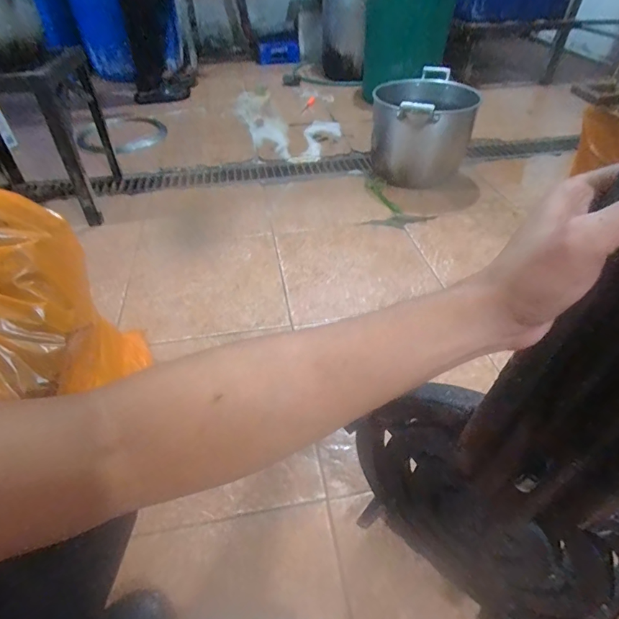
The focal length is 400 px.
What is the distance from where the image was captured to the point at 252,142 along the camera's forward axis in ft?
5.830

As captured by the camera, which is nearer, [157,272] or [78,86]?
[157,272]

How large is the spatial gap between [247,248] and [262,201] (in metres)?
0.299

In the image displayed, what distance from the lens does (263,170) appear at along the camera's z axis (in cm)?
158.8

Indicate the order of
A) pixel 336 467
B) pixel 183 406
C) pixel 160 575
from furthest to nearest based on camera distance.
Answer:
pixel 336 467 → pixel 160 575 → pixel 183 406

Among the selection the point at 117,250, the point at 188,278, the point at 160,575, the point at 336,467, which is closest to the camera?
the point at 160,575

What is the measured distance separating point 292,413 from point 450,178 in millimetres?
1429

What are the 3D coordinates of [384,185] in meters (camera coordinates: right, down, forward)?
(0.270, -0.445, 1.439)

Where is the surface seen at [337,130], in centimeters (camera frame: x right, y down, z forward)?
(13.0, -81.7, 183.4)

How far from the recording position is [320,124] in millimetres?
1843

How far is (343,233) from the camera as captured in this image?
1.203 metres

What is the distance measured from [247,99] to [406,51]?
0.829 metres

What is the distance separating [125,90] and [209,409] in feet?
8.997

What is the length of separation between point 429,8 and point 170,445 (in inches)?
86.53

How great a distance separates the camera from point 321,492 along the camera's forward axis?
0.651 meters

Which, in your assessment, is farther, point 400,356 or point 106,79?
point 106,79

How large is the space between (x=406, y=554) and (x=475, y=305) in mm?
507

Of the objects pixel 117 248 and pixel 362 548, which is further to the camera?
pixel 117 248

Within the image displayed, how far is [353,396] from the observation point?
0.787 feet

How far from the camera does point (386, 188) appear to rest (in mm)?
1501

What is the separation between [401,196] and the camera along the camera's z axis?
4.887 feet

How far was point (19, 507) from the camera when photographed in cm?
18.6

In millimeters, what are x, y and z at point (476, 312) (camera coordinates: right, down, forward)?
(95, 2, 227)
